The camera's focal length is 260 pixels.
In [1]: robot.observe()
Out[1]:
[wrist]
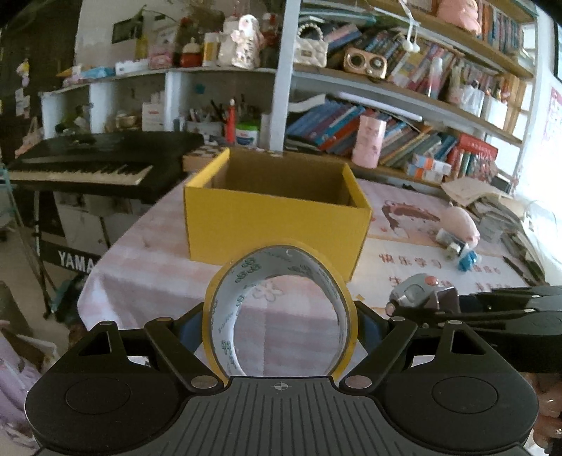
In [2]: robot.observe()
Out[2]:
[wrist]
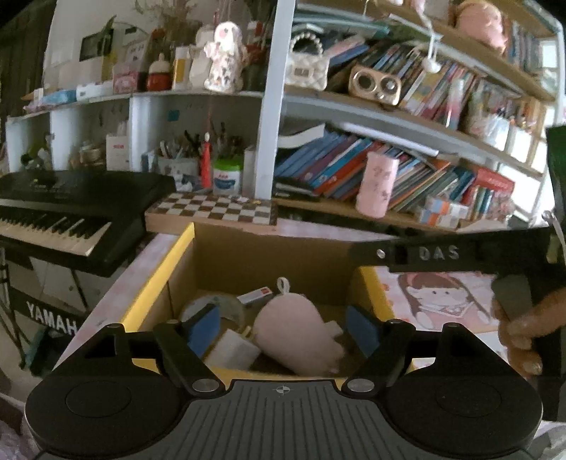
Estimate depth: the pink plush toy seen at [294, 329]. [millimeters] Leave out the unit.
264
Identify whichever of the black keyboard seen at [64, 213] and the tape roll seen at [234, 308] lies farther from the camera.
black keyboard
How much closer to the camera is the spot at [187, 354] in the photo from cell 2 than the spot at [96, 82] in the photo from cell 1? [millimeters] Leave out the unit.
636
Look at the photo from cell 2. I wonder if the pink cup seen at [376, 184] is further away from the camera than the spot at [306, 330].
yep
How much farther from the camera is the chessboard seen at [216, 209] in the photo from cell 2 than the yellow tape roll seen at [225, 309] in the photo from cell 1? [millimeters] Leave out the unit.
416
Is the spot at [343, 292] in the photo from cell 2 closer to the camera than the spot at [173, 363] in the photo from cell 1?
nope
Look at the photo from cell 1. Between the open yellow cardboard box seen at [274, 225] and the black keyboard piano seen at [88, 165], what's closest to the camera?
open yellow cardboard box
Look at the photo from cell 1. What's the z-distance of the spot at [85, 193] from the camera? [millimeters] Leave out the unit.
568
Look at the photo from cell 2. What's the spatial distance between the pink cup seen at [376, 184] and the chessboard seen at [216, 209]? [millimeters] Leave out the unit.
395
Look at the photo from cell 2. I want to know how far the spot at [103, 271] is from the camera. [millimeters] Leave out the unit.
409
